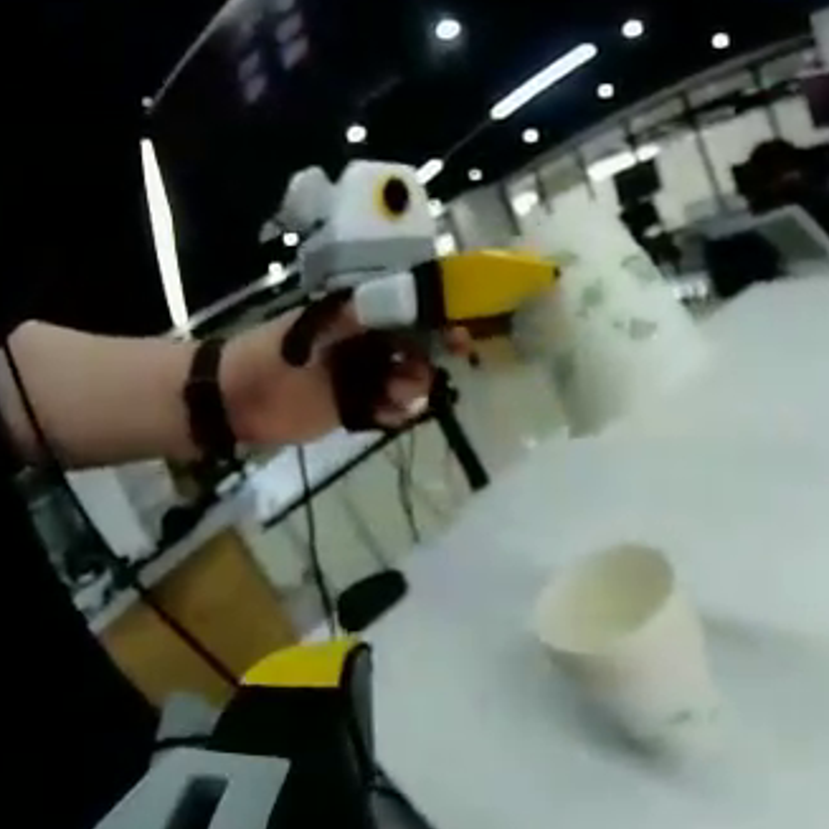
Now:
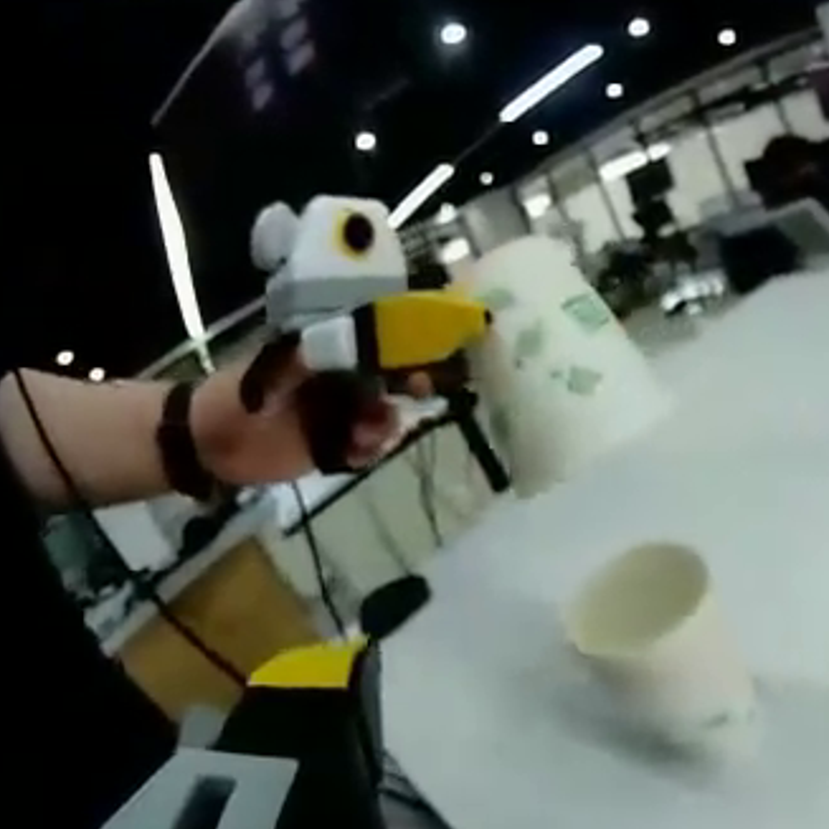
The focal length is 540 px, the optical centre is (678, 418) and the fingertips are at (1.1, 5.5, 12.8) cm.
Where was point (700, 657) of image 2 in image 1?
[663, 656]
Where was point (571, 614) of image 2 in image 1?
[542, 609]
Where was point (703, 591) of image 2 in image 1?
[668, 593]
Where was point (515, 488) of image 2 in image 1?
[499, 481]
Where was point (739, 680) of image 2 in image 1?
[703, 679]
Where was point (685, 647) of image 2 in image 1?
[648, 646]
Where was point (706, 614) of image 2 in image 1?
[670, 615]
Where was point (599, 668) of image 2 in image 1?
[564, 663]
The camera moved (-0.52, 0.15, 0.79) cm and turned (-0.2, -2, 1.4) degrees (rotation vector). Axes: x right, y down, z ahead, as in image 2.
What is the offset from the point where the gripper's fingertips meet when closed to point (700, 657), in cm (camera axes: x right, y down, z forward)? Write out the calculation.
In image 1: (663, 656)
Lens distortion: too large to triangulate
Estimated depth ≈ 21.3 cm
Right of the camera ≈ 0.9 cm
Down from the camera ≈ 10.2 cm
Offset = (right, down, depth) - fingertips = (0.9, 10.2, 21.3) - (1.1, 5.5, 12.8) = (-0.2, 4.7, 8.5) cm
If I closed now, would that point be between the fingertips? no
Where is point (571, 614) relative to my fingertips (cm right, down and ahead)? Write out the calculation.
In image 1: (542, 609)
Lens distortion: small
With the camera's turn undone = (542, 609) rotated by (0.2, 2, -1.4) degrees = (567, 608)
Shift in y = 608 - 614 = -6 px, too small to triangulate
Estimated depth ≈ 23.7 cm
Right of the camera ≈ -5.0 cm
Down from the camera ≈ 9.2 cm
Offset = (right, down, depth) - fingertips = (-5.0, 9.2, 23.7) - (1.1, 5.5, 12.8) = (-6.1, 3.7, 10.9) cm
If I closed now, would that point be between the fingertips? no
